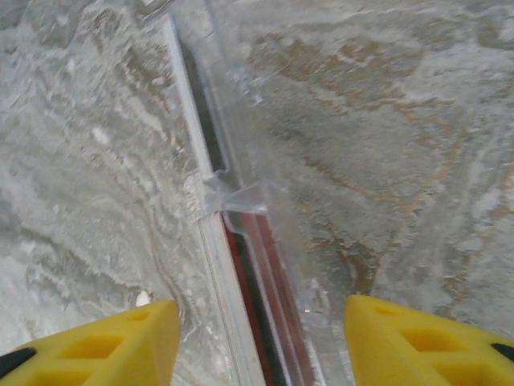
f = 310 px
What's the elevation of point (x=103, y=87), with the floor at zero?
0.0 cm
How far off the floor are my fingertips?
11.6 cm
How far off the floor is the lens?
19.9 cm
